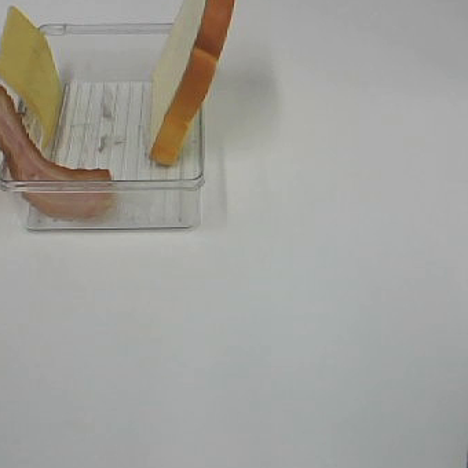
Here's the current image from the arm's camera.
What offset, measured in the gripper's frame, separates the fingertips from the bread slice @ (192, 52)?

left 0.1 centimetres, up 3.6 centimetres, forward 35.8 centimetres

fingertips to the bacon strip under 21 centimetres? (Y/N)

N

